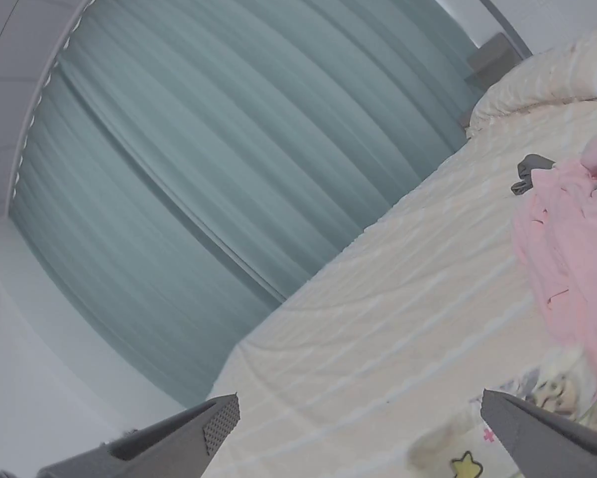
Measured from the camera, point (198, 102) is 130 centimetres away.
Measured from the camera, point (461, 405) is 18 centimetres away.
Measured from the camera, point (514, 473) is 9 centimetres away.
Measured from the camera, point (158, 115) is 135 centimetres away.
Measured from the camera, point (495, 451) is 12 centimetres away.
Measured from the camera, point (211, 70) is 125 centimetres away.
